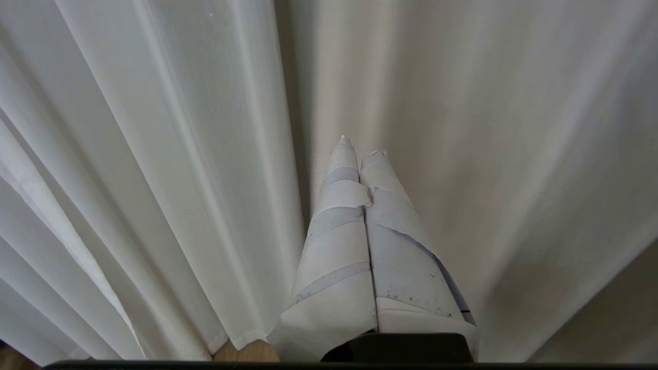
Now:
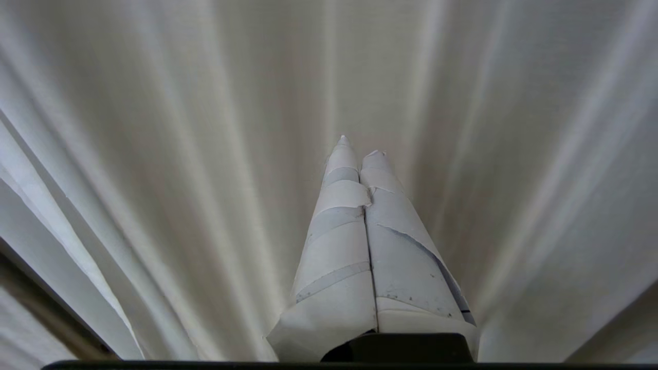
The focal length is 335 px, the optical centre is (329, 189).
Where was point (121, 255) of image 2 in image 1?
[121, 253]
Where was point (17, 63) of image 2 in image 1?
[19, 65]
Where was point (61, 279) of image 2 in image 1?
[61, 277]
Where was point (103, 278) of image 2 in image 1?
[102, 275]
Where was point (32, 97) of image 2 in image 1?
[33, 98]
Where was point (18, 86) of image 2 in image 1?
[20, 87]
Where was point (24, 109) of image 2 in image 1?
[26, 110]
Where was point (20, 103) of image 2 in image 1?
[22, 104]
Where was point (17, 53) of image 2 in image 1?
[19, 54]
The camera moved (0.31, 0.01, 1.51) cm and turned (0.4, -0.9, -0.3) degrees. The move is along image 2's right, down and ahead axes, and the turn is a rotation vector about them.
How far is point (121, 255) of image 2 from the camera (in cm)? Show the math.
Match in image 1: (121, 253)
Lens distortion: small
Corrected for the turn = (121, 253) rotated by (-0.4, 0.9, 0.3) degrees = (128, 254)
Parallax in x = 128 − 121 = 7 px, too small to triangulate
Estimated depth ≈ 65.9 cm
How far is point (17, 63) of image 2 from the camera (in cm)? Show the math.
Match in image 1: (19, 65)
Lens distortion: small
Corrected for the turn = (19, 65) rotated by (-0.4, 0.9, 0.3) degrees = (30, 68)
Parallax in x = 30 − 17 = 13 px
Pixels from centre = 30 − 329 = -299 px
Depth = (focal length × move right − pixels from centre × move ahead) / parallax = (335 × 0.31 − (-299) × 1.51) / 13 = (103.85 − (-451.49)) / 13 = 555.34 / 13 = 42.7 cm
